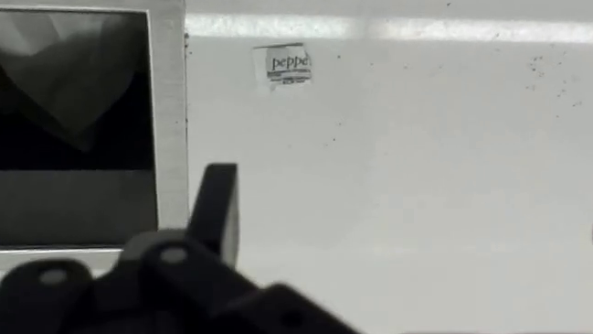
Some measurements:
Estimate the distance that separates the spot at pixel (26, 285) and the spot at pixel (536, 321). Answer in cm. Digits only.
45.5
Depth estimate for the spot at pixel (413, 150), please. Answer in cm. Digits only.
38.7
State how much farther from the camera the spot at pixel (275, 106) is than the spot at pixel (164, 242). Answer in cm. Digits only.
24.3
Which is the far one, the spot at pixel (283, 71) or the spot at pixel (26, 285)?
spot at pixel (283, 71)
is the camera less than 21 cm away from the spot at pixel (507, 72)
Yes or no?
no
